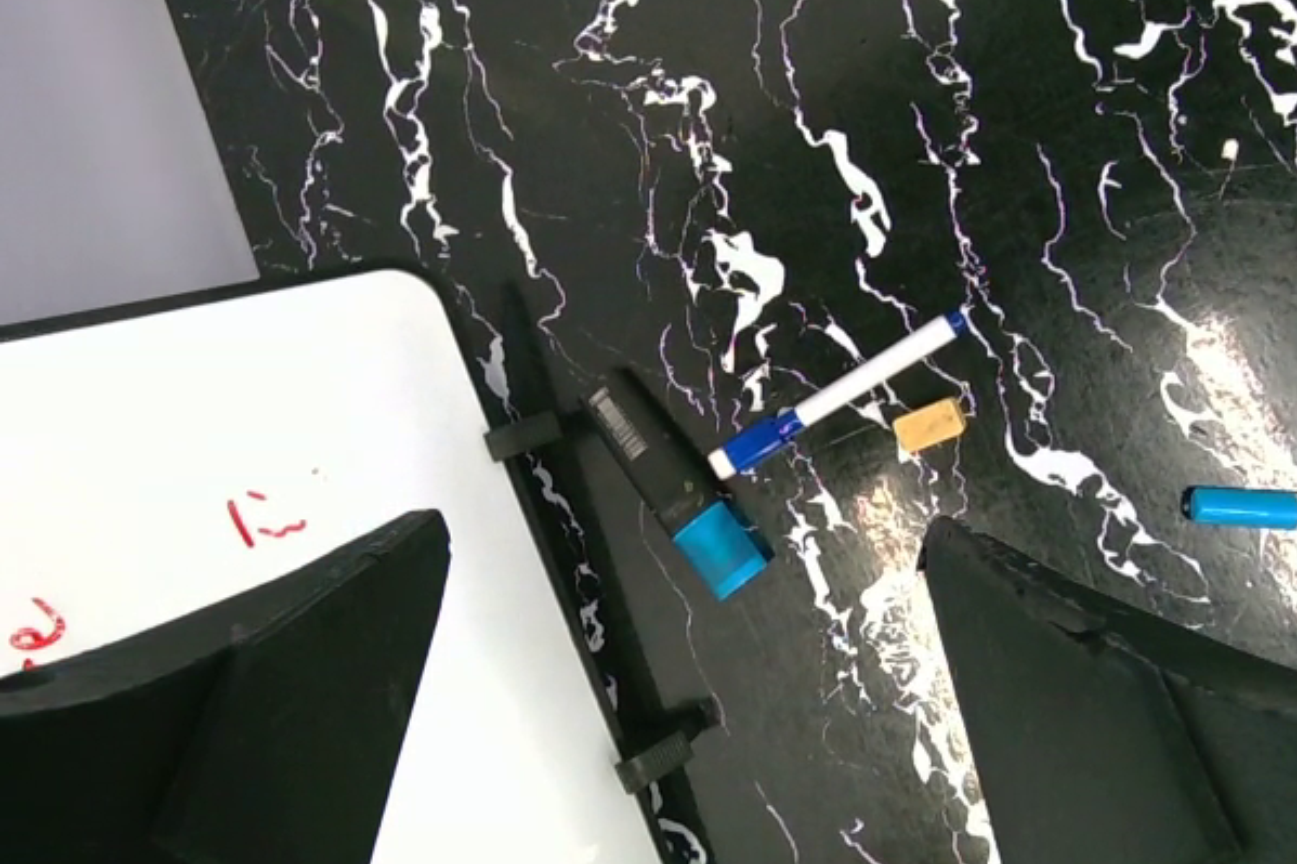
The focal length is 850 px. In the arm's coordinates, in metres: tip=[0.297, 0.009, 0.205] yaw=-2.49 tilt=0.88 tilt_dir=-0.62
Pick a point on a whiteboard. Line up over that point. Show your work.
Whiteboard: at (263, 440)
Spot straight below the gripper: (858, 457)
Offset right in the picture ≈ -0.199 m
Offset up in the picture ≈ 0.006 m
Picture right, in the arm's axes = (cos(yaw), sin(yaw)) = (cos(-2.49), sin(-2.49)) = (-0.795, -0.606)
Picture up, in the arm's axes = (-sin(yaw), cos(yaw)) = (0.606, -0.795)
Move = offset right × picture right + offset up × picture up = -0.199 × (-0.795, -0.606) + 0.006 × (0.606, -0.795) = (0.162, 0.116) m
New position = tip + move = (0.297, 0.009) + (0.162, 0.116) = (0.459, 0.125) m
Length of the move = √(0.162² + 0.116²) = 0.199 m
Lined up already (within 0.02 m)? 0.199 ≥ 0.02, so no
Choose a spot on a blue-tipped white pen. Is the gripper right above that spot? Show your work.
Blue-tipped white pen: at (834, 401)
Spot straight below the gripper: (858, 457)
Offset right in the picture ≈ -0.008 m
Offset up in the picture ≈ 0.022 m
Picture right, in the arm's axes = (cos(yaw), sin(yaw)) = (cos(-2.49), sin(-2.49)) = (-0.795, -0.606)
Picture up, in the arm's axes = (-sin(yaw), cos(yaw)) = (0.606, -0.795)
Move = offset right × picture right + offset up × picture up = -0.008 × (-0.795, -0.606) + 0.022 × (0.606, -0.795) = (0.020, -0.013) m
New position = tip + move = (0.297, 0.009) + (0.020, -0.013) = (0.317, -0.004) m
Length of the move = √(0.020² + (-0.013)²) = 0.024 m
Lined up (within 0.02 m)? 0.024 ≥ 0.02, so no
